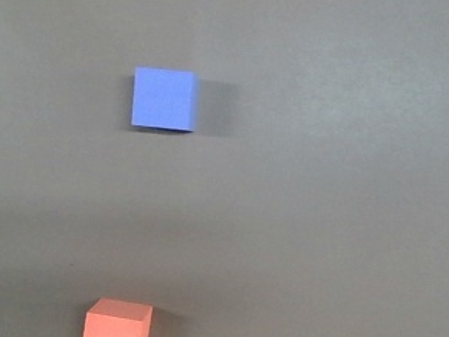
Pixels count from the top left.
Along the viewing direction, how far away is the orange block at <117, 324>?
Approximately 0.60 metres.
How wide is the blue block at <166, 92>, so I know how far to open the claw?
Approximately 0.06 metres.
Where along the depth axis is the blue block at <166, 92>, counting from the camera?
Approximately 0.58 metres.
